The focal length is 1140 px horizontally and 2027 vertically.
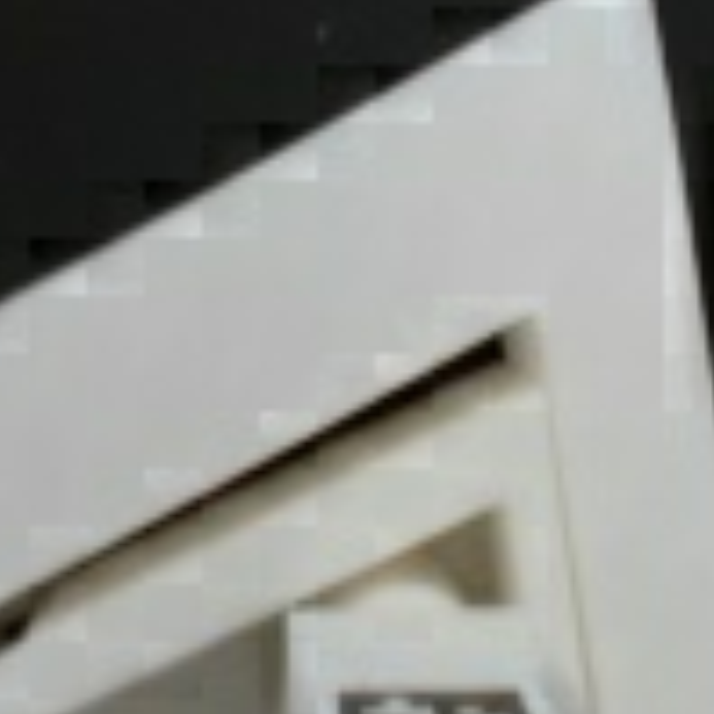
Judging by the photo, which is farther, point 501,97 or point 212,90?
point 212,90

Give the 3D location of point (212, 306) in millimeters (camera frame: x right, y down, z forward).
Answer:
(-18, -4, 143)

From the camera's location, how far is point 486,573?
153mm

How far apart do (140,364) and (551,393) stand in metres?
0.05

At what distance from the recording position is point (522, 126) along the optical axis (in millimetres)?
146

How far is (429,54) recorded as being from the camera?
17.3 centimetres

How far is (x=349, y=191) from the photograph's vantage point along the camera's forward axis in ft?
0.47

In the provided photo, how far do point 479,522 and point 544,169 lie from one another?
2.7cm

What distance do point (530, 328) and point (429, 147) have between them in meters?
0.02

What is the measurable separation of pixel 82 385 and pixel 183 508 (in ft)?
0.05

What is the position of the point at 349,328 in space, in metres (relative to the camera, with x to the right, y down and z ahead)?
(-0.001, -0.002, 0.144)

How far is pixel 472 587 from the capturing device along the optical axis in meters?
0.15

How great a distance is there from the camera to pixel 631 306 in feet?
0.48

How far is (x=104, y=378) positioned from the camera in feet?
0.47

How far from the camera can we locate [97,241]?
6.67 inches

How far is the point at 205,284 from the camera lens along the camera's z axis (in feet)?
0.47

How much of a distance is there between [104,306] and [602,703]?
2.76 inches

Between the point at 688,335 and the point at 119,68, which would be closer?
the point at 688,335

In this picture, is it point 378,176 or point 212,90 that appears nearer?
point 378,176

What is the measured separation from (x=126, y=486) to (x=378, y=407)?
3.4 cm

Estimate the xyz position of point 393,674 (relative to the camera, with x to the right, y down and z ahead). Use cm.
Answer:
(0.4, 2.0, 12.7)
